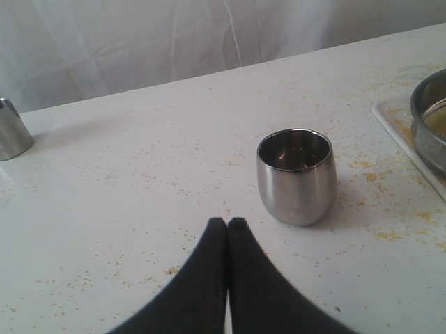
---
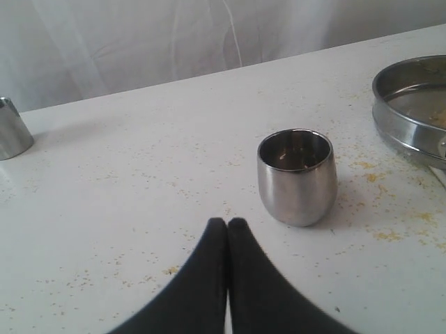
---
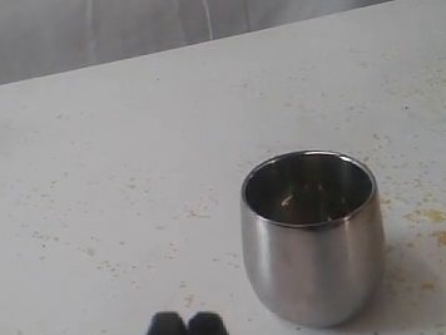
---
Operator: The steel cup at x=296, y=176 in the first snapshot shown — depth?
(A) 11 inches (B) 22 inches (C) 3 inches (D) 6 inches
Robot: (A)
